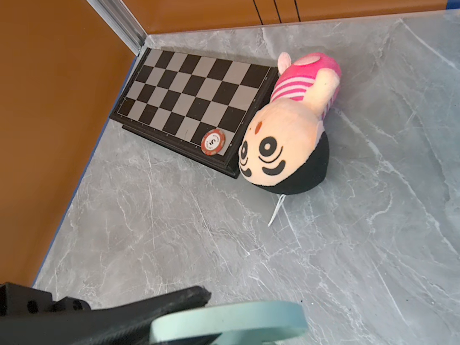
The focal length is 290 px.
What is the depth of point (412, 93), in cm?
35.3
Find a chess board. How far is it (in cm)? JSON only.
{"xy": [190, 99], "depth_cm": 48.6}
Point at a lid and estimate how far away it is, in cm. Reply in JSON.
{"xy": [264, 321], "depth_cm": 9.3}
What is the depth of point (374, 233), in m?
0.329
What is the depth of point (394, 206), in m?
0.327
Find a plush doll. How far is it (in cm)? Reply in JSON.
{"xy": [284, 147], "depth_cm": 31.3}
